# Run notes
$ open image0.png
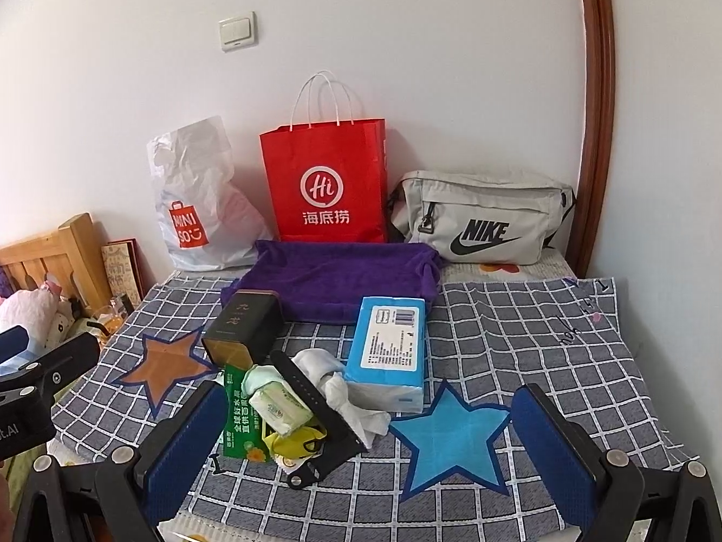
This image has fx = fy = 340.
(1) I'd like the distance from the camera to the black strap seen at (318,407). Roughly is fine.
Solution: 346 millimetres.
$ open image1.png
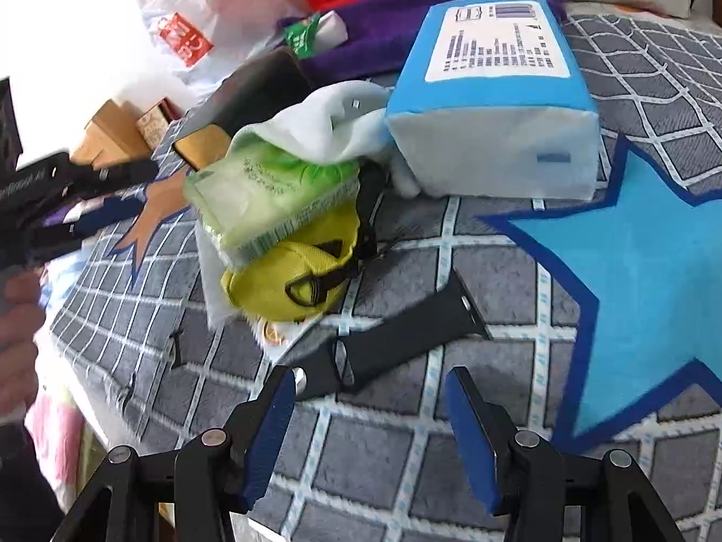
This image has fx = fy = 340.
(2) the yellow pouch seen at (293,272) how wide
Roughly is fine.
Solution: 39 millimetres.
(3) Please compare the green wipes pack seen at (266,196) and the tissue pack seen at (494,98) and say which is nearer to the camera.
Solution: The tissue pack.
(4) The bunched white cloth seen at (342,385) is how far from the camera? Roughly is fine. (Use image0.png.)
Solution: 350 millimetres.
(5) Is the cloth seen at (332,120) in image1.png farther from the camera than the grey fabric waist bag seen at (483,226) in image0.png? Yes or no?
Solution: No.
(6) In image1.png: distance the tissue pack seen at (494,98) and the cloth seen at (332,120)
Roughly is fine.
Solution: 73 millimetres.
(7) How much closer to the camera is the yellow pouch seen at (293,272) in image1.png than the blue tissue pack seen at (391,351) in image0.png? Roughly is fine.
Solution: 254 millimetres.
